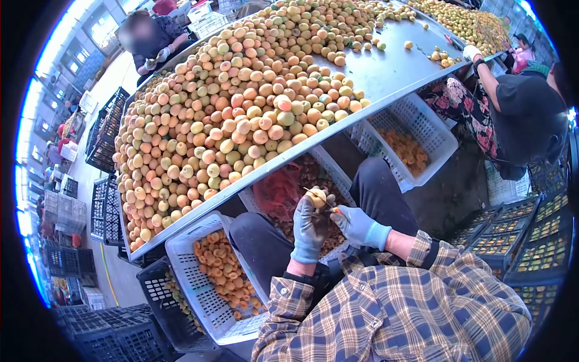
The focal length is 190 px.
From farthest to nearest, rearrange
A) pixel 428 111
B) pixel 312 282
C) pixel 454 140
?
pixel 428 111, pixel 454 140, pixel 312 282

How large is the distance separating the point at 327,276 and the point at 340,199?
0.471 metres

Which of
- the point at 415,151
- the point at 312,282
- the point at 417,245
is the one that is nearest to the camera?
the point at 417,245

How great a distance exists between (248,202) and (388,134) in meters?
0.785

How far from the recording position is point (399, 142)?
2.898ft

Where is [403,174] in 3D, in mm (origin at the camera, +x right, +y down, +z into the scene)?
(420, -1, 675)

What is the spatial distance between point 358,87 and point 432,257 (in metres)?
0.594

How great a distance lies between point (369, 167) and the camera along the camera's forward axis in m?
0.459

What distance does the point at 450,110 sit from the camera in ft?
1.968

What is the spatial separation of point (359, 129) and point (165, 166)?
2.700 feet

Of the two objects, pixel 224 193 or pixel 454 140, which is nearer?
pixel 224 193

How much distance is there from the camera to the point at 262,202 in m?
0.725

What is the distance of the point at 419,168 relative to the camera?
817 millimetres

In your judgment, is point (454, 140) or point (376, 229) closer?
point (376, 229)

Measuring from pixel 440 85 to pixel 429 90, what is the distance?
0.082 m

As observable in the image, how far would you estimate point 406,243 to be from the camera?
0.315 meters

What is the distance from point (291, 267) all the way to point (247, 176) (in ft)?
0.843

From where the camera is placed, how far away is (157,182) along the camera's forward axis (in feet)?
1.569

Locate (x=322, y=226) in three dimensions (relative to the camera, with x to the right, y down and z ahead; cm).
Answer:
(4.9, 11.5, 40.1)

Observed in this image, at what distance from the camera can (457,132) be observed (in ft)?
2.817

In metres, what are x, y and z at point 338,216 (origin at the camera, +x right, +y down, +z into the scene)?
(0.078, 0.086, 0.370)

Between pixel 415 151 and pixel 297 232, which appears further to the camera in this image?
pixel 415 151

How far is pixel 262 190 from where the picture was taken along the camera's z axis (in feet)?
2.382
